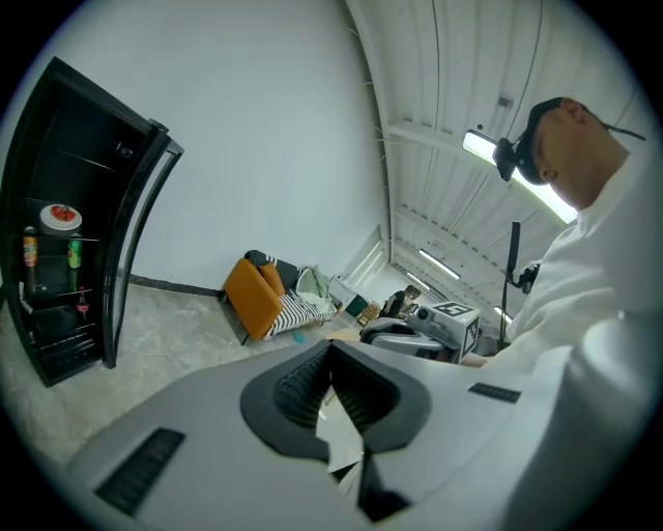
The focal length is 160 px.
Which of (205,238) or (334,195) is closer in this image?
(205,238)

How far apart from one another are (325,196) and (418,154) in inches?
51.57

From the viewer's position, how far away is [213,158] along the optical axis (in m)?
0.752

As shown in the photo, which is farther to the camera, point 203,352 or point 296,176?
point 296,176

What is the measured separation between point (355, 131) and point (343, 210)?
37.78 inches

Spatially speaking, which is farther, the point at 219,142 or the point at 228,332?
the point at 228,332

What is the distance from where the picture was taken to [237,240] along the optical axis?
1267 millimetres

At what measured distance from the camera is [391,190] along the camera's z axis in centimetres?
237.1

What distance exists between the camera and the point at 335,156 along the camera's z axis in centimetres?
140.4

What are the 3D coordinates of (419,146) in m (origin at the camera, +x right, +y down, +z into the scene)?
(1.040, -1.421, 1.477)

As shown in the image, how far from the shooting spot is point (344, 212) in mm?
2069

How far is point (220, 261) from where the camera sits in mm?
1248

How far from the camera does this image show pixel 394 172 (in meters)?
2.023

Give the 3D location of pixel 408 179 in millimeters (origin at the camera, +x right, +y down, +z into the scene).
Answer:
(1158, -1291, 2074)

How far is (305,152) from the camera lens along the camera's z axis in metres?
1.180

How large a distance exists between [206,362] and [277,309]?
2.215 feet

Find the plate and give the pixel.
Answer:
(49,219)

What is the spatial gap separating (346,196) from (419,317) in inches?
76.75
